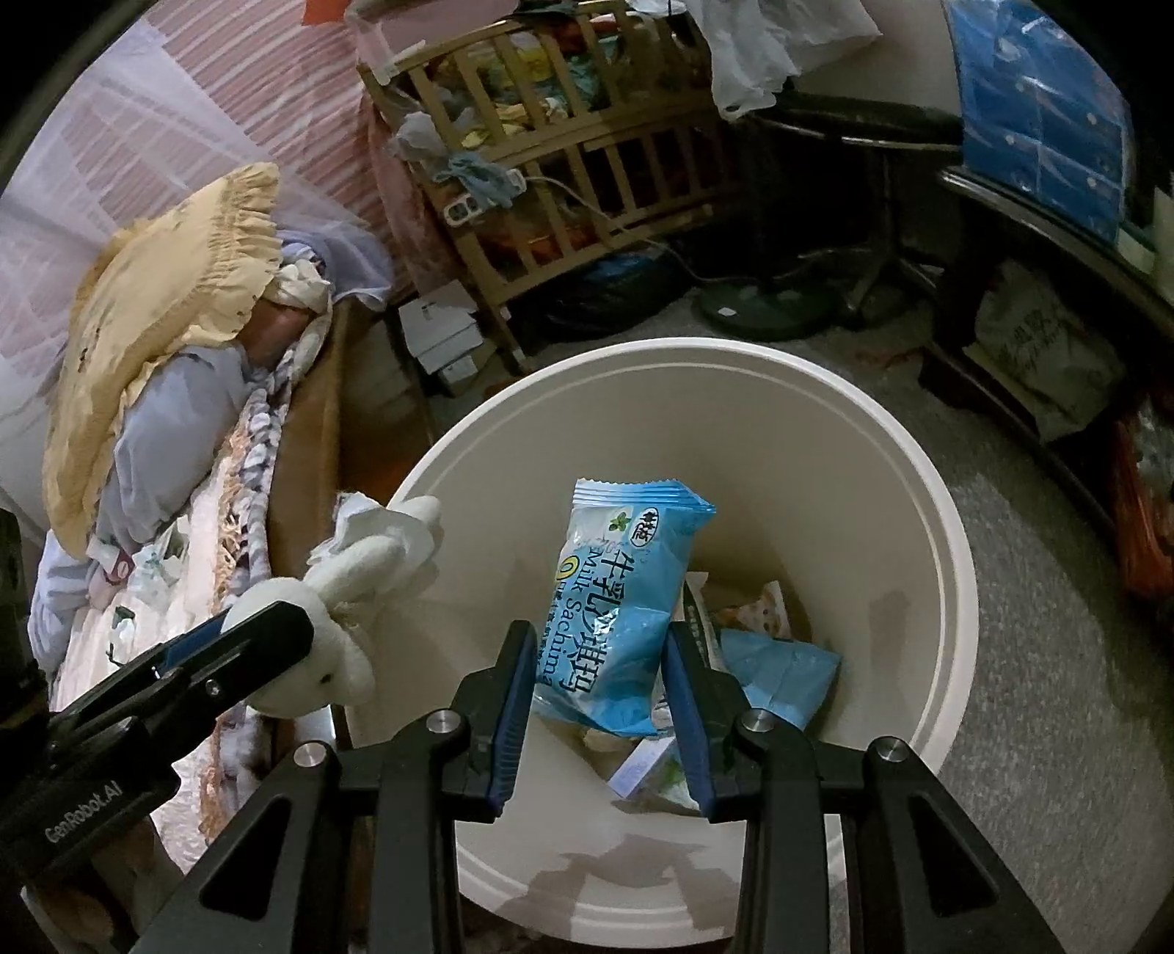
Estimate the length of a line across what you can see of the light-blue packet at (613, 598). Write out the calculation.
Real size ≈ 3.1 cm
Endpoints: (555, 583), (671, 614)
Size in the image = √((671 - 555)² + (614 - 583)²) = 120 px
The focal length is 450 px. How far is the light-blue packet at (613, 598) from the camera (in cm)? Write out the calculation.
Depth = focal length · real size / size in the image = 450 · 3.1 / 120 = 11.6 cm
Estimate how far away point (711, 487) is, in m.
0.29
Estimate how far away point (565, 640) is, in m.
0.11
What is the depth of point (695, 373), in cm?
22.6
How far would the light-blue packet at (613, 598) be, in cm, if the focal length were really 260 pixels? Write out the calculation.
Depth = focal length · real size / size in the image = 260 · 3.1 / 120 = 6.7 cm
